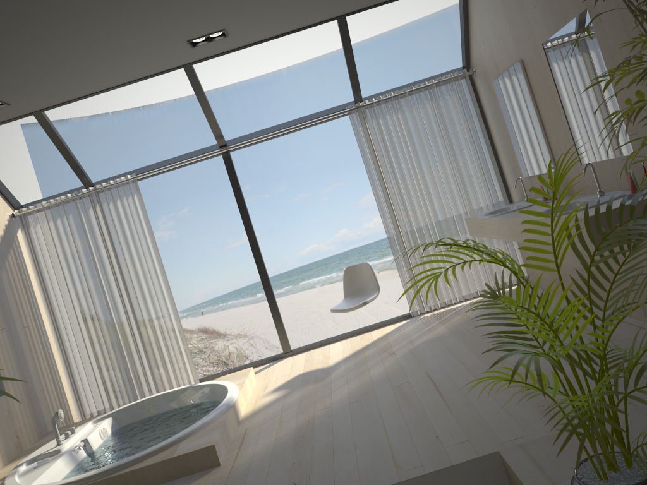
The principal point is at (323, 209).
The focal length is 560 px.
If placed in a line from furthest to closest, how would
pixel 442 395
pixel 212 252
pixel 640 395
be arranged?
pixel 212 252 → pixel 442 395 → pixel 640 395

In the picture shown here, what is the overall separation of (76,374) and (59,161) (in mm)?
9983

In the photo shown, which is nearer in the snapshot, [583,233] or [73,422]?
[583,233]

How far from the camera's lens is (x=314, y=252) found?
51.3ft

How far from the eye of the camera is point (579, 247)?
9.62 feet

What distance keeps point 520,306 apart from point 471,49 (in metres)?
4.16

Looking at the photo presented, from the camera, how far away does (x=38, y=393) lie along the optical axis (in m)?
4.80

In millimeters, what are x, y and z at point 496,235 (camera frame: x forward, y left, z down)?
(4340, -1341, 204)

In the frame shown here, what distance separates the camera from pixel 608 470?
5.35 feet

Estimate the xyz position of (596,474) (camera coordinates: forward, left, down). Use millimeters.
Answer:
(1629, -796, 774)

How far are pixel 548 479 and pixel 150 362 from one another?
4.04 metres

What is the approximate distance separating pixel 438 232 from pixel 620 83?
8.10 ft

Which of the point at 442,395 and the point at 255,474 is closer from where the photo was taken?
the point at 255,474

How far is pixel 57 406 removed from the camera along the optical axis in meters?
5.02

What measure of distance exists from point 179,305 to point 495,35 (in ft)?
39.9

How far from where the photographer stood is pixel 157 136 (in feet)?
49.7

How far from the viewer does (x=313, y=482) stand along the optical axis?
8.54 feet

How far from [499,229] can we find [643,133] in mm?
1401

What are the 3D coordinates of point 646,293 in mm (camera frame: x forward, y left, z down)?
(3204, -1848, 484)

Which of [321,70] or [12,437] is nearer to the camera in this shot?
[12,437]

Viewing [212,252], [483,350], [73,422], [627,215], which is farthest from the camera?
[212,252]

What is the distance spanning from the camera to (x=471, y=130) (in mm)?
5307

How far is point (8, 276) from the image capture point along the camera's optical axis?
4.90m
